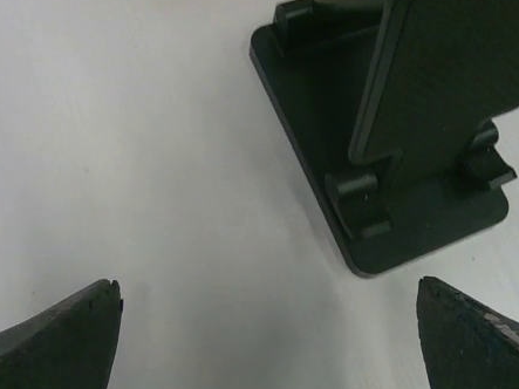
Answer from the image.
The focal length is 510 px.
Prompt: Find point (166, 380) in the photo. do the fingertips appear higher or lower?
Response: higher

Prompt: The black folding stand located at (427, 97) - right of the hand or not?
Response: yep

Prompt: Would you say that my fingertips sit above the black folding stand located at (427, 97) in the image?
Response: nope

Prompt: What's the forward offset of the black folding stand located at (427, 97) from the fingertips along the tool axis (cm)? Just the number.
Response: 3.5

